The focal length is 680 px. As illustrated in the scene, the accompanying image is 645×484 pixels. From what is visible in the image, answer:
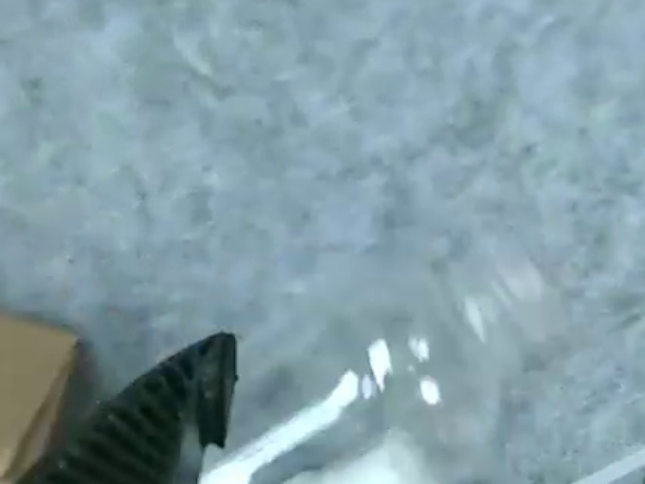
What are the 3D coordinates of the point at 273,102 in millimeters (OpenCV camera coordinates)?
(-9, -26, 128)

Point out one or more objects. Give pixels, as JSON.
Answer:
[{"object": "clear bottle", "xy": [460, 313]}]

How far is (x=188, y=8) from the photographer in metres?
0.12

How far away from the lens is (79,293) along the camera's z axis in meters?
0.14

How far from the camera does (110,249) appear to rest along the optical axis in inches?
5.47

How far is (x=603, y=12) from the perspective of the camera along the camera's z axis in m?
0.12

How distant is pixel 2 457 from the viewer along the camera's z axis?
10.8 centimetres

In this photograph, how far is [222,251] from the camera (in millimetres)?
140

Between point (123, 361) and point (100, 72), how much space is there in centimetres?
6.3

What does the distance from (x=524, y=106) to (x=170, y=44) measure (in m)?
0.07

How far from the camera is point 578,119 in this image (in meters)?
0.13

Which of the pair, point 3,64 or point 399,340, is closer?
point 3,64

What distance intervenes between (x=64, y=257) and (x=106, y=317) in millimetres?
16

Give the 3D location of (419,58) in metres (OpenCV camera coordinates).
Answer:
(0.018, -0.034, 0.126)

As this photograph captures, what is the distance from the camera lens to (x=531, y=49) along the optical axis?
126 mm

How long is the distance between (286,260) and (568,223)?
5.8 cm

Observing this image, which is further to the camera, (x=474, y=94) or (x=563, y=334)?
(x=563, y=334)
